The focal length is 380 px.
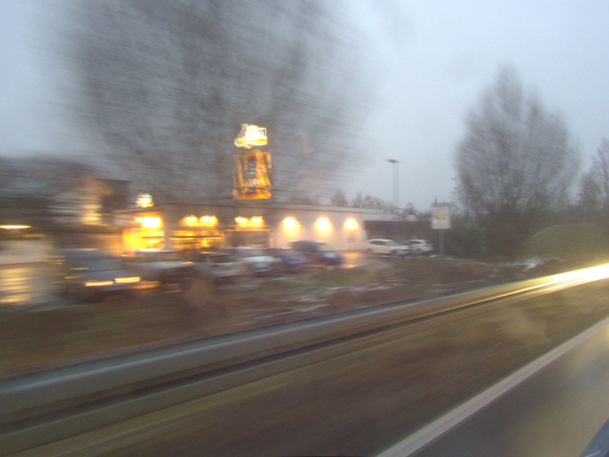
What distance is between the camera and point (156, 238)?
213 inches

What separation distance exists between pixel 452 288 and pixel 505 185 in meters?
7.45

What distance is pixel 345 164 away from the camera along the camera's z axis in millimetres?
5803

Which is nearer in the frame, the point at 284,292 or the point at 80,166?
the point at 80,166

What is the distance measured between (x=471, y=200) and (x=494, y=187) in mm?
1934

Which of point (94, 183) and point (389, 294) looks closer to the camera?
point (94, 183)

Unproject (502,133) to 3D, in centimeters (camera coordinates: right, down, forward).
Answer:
(655, -302, 1216)

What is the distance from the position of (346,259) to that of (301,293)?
13882 millimetres

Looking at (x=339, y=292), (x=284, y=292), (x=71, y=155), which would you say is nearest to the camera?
(x=71, y=155)

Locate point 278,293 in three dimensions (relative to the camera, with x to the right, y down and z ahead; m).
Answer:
(-1.17, 2.80, 17.06)

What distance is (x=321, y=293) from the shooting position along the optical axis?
1802 cm

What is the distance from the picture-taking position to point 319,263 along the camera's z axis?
85.0 ft

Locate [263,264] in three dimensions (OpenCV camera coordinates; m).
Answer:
(-2.22, 1.93, 21.23)

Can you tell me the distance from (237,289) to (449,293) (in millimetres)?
9816

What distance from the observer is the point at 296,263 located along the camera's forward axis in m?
23.0

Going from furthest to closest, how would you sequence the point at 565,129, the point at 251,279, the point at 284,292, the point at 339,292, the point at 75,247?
the point at 251,279
the point at 284,292
the point at 339,292
the point at 75,247
the point at 565,129

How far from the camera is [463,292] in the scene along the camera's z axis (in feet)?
58.5

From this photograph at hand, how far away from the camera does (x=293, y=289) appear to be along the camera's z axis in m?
18.7

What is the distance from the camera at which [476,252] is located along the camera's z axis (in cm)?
4042

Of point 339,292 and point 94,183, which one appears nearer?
point 94,183

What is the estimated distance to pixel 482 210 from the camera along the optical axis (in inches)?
505

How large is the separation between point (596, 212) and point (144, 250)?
79.3ft

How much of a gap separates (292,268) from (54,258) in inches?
520
